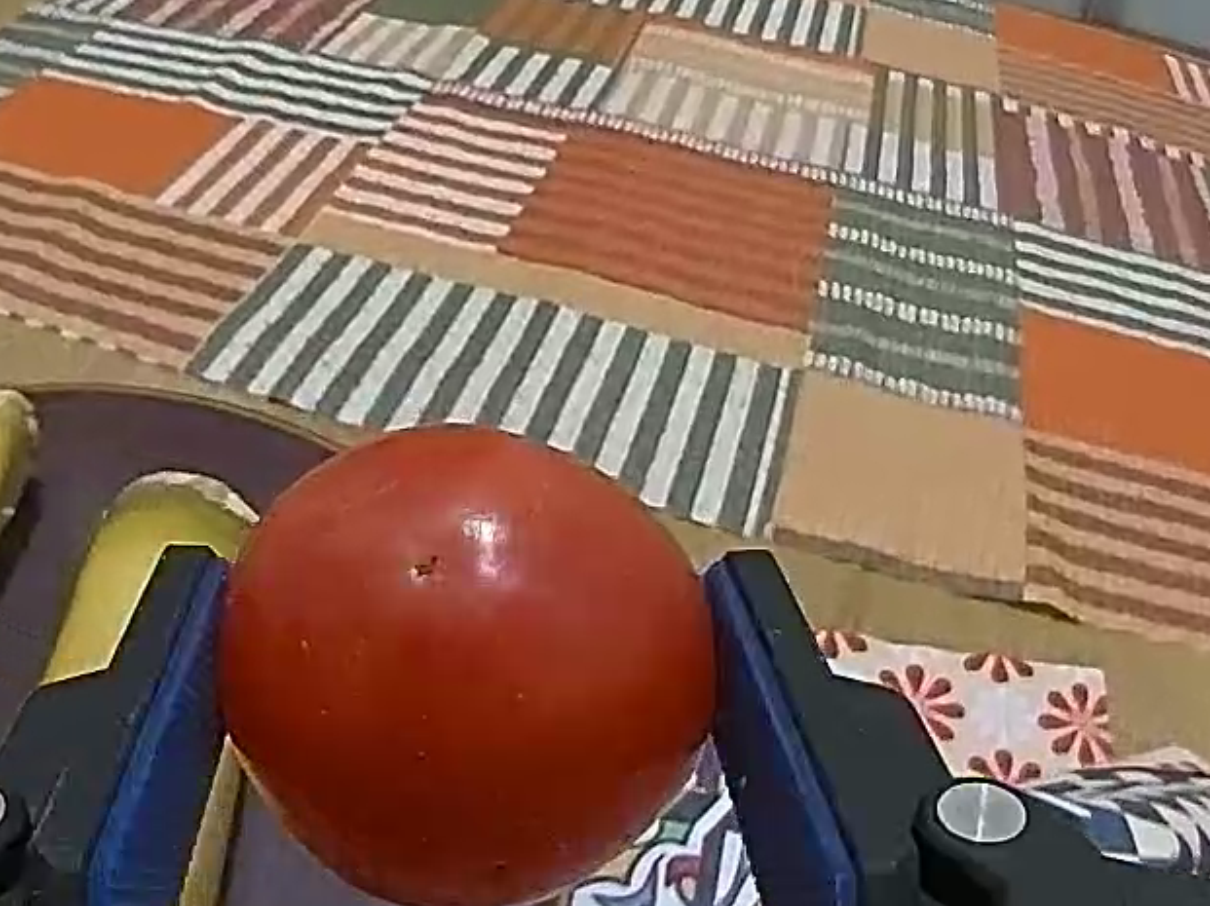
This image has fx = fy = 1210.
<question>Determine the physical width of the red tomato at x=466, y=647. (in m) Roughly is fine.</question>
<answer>0.04 metres</answer>
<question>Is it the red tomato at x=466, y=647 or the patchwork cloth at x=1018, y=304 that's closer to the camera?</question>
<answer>the red tomato</answer>
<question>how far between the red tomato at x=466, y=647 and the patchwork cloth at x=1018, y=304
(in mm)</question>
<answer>672 millimetres</answer>
